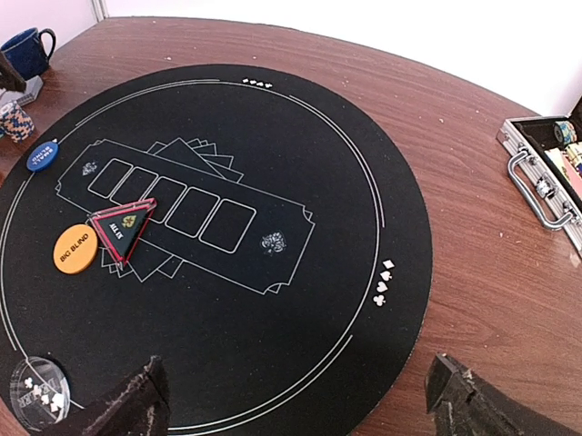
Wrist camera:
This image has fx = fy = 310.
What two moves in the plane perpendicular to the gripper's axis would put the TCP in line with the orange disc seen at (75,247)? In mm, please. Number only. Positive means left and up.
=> [198, -30]
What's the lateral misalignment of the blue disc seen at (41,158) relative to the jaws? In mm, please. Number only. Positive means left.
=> 311
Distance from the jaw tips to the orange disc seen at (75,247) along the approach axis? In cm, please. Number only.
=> 13.3
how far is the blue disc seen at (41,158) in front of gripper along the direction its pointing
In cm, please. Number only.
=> 22.3
